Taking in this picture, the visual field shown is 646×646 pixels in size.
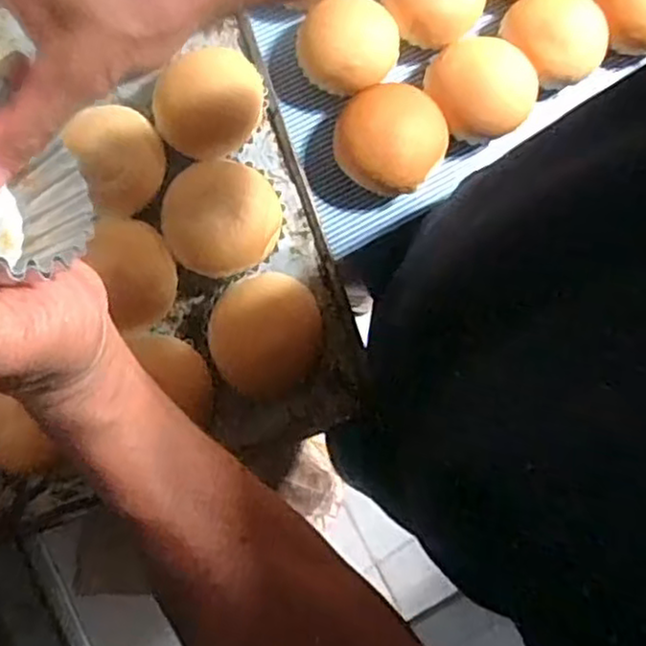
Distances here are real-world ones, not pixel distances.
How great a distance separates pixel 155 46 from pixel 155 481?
163mm

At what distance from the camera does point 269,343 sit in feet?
1.88

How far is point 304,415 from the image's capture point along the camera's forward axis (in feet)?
1.99

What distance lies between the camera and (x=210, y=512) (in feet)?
0.94

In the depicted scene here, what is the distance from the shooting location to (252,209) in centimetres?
55.1

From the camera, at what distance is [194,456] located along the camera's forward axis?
290mm

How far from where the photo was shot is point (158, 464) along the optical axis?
0.27m

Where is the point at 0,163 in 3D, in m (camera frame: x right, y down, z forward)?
(-0.119, -0.059, 0.235)

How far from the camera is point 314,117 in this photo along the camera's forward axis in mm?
612

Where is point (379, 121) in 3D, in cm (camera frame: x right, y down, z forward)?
(4.5, -17.1, 56.7)

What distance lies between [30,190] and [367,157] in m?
0.36

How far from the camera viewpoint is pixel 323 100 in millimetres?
609

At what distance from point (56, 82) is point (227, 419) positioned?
392 millimetres

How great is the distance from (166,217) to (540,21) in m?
0.36

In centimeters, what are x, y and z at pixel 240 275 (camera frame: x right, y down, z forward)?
(-7.1, -4.4, 57.3)

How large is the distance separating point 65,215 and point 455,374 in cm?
36.7

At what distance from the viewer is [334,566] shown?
32.3cm

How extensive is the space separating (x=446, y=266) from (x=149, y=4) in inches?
13.75
